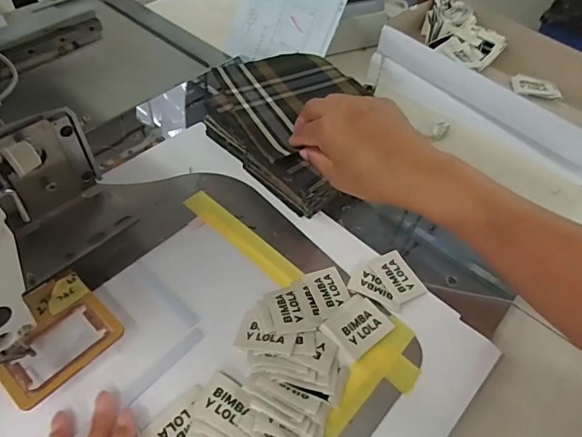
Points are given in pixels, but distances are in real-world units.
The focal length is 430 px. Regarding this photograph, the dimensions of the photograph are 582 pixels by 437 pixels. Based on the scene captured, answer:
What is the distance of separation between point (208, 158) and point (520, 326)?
346 mm

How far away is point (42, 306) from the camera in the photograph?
33.7 centimetres

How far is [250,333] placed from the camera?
34.7 centimetres

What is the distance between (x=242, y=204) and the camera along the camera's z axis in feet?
1.444

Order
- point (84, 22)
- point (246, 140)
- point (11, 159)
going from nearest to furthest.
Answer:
point (11, 159) → point (246, 140) → point (84, 22)

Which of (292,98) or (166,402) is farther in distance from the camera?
(292,98)

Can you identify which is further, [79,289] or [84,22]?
[84,22]

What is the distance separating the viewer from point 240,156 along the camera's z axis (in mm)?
480

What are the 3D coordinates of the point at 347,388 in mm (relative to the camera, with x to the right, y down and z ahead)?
(43, 128, 327)

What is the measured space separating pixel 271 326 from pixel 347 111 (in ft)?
0.587

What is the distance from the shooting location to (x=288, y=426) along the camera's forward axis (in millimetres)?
300

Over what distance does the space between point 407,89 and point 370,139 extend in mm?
291

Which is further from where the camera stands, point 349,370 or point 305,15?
point 305,15

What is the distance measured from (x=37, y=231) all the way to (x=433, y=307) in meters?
0.348

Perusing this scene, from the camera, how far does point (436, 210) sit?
323mm

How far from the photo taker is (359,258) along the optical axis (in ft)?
1.318

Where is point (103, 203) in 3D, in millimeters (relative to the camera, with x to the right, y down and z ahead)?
(-174, -14, 402)

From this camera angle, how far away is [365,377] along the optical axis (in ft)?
1.096

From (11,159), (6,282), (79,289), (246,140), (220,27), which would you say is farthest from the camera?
(220,27)

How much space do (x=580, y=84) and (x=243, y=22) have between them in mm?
459

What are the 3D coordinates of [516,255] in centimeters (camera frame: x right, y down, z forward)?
(16.1, 2.7, 30.9)

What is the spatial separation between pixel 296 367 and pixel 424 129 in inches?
15.63

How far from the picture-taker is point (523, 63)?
24.02 inches
